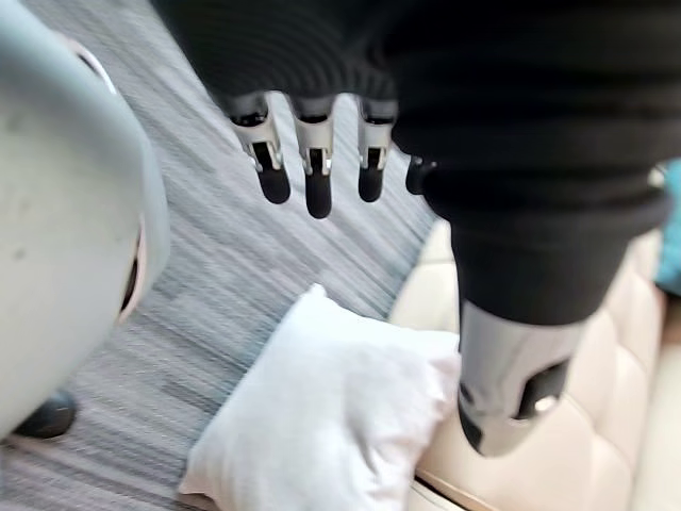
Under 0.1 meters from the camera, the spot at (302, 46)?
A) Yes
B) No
A)
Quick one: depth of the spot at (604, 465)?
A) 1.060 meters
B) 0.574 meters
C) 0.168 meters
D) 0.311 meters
B)
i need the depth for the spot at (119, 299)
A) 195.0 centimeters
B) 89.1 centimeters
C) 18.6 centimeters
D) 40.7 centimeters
C)
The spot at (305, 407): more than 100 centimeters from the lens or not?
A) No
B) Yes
A)
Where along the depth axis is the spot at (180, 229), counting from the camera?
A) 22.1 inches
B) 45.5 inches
A)
